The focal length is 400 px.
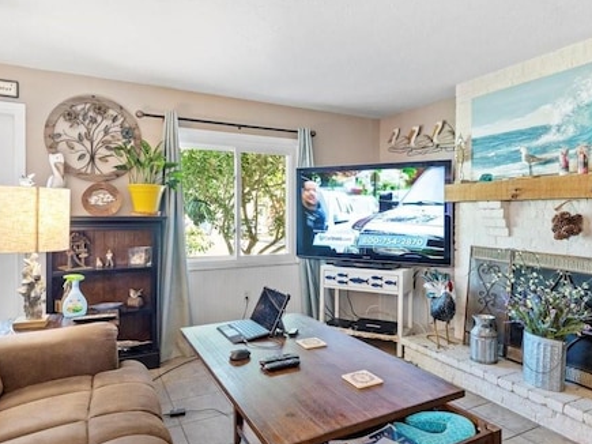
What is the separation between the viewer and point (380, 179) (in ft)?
11.3

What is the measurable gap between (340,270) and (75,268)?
210 cm

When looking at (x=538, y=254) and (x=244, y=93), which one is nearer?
(x=538, y=254)

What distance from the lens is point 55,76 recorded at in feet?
9.86

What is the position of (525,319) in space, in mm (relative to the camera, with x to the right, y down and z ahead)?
(1376, 576, 2400)

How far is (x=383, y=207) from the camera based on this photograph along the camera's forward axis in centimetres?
344

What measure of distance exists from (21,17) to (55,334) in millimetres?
1654

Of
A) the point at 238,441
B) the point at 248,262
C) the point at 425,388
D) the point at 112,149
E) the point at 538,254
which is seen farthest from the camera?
the point at 248,262

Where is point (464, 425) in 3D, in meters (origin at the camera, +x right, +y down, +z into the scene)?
(0.60, 0.72, 1.46)

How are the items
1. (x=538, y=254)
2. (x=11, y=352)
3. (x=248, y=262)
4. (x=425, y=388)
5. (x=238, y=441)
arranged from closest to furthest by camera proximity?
(x=425, y=388), (x=11, y=352), (x=238, y=441), (x=538, y=254), (x=248, y=262)

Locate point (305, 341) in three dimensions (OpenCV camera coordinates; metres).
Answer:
(0.05, 0.60, 2.10)

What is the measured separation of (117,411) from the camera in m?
1.60

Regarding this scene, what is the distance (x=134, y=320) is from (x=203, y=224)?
0.96 metres

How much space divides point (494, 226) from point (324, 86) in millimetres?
1713

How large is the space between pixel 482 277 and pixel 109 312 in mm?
2713

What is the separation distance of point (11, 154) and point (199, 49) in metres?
1.59

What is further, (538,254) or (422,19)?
(538,254)

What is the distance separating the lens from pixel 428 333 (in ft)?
11.3

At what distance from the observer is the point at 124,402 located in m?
1.66

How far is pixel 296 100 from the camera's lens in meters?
3.69

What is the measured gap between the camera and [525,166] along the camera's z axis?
268cm

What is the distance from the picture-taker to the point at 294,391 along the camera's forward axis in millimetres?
1573

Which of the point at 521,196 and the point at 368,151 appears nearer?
the point at 521,196
